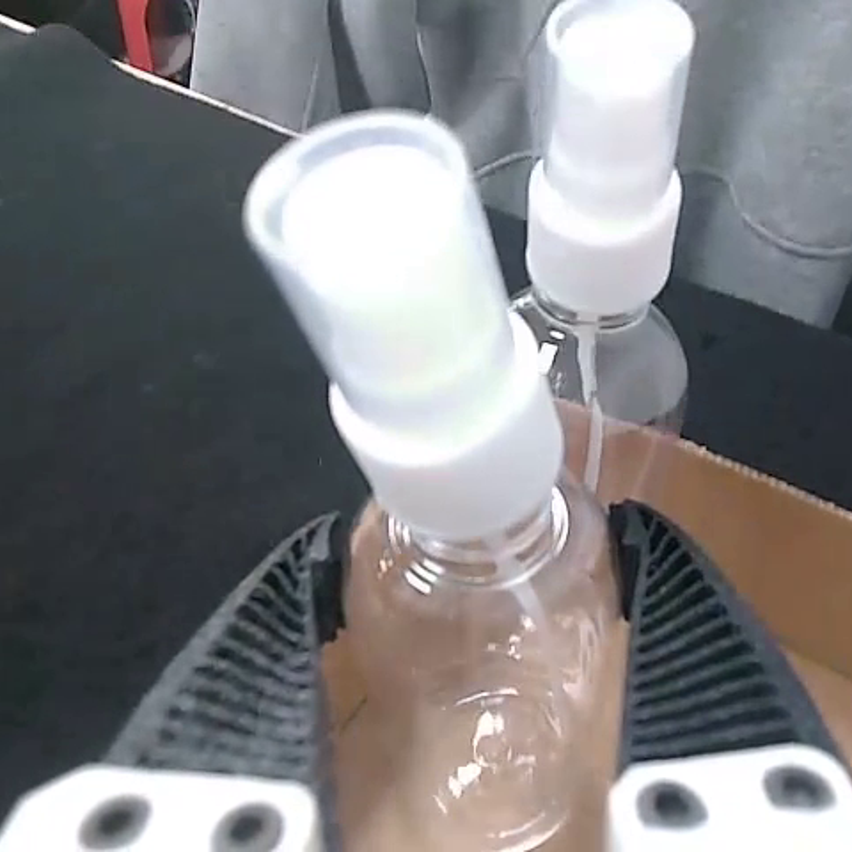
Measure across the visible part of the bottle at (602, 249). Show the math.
Real size ≈ 2.2 cm
Opposite edges: (527, 248), (671, 251)
Apparent size = sqrt((671 - 527)^2 + (251 - 248)^2) = 144 px
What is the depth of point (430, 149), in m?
0.071
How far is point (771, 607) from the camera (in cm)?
19.9
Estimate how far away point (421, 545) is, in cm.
10.7
